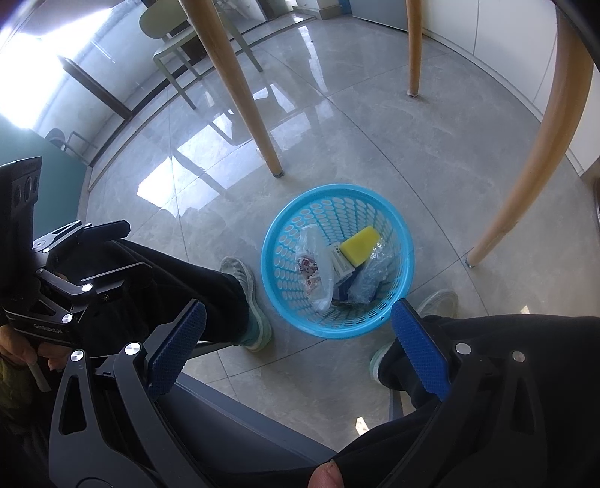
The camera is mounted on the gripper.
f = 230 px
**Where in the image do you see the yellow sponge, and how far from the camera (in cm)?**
(362,240), 46.2 cm

